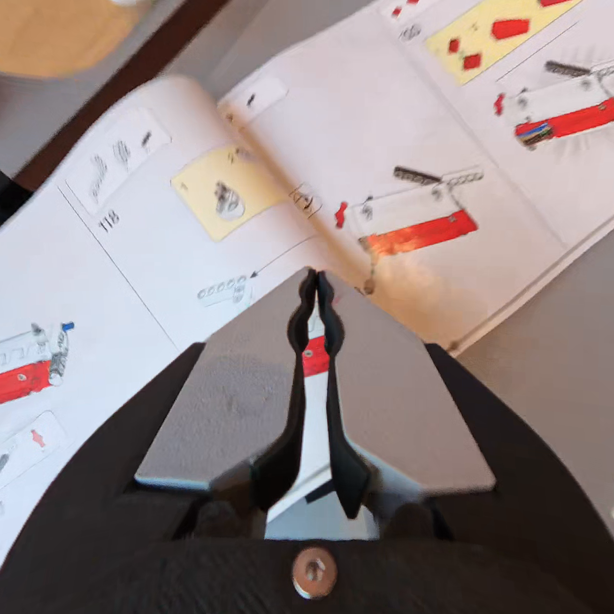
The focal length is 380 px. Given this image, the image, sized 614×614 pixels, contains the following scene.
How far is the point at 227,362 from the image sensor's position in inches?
3.56

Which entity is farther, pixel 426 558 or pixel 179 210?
pixel 179 210

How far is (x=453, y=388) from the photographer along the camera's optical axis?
0.269ft

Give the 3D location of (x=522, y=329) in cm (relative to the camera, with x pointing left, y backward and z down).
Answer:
(-12.0, -20.7, 1.2)

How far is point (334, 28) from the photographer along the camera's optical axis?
22.1 cm

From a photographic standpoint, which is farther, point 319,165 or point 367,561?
point 319,165

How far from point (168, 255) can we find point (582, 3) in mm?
288

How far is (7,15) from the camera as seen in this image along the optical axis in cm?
14.1

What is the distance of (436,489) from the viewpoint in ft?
0.21

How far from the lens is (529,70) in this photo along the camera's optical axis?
0.22 metres

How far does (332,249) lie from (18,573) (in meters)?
0.17

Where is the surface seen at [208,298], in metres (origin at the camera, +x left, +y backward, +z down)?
(0.044, -0.171, -0.004)

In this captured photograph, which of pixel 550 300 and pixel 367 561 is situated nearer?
pixel 367 561

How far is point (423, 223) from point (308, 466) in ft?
0.45

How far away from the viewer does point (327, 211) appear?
205 mm

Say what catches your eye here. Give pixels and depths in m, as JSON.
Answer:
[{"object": "open instruction booklet", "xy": [355, 150], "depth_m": 0.210}]

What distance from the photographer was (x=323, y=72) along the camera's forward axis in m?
0.21

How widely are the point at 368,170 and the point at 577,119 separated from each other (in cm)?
13.2
